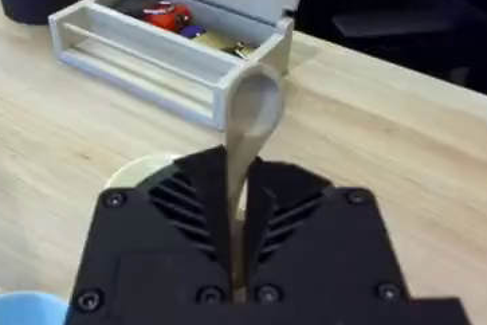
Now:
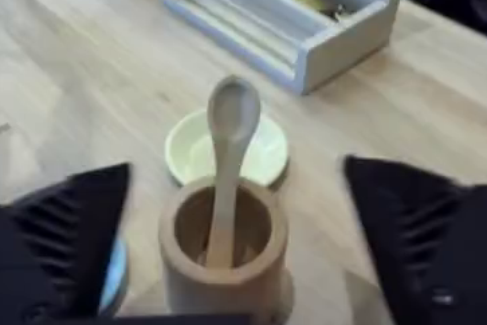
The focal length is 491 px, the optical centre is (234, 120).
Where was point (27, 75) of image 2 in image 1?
out of view
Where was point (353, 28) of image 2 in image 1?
[259, 63]
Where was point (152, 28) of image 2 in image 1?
[52, 87]
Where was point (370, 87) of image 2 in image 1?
[283, 115]
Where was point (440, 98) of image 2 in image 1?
[344, 115]
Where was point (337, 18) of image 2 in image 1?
[240, 54]
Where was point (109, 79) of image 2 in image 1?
[18, 147]
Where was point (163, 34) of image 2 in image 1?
[66, 91]
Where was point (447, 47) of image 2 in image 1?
[338, 68]
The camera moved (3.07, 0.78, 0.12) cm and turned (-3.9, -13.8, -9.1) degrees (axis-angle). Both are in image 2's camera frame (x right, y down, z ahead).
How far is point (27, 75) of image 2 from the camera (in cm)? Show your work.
Match in image 1: out of view, so can't triangulate
Depth by eye: about 39.0 cm
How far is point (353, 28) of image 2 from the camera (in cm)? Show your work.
Match in image 1: (259, 63)
Lens distortion: small
Corrected for the turn = (259, 63) rotated by (3.9, 13.8, 9.1) degrees = (394, 40)
Disparity in x = 394 - 353 = 41 px
Pixels from centre = 394 - 234 = 160 px
Depth = (focal length * move right - pixels from centre * move ahead) / disparity = (491 * 3.07 - 160 * 0.12) / 41 = (1507.37 - 19.2) / 41 = 1488.17 / 41 = 36.3 cm
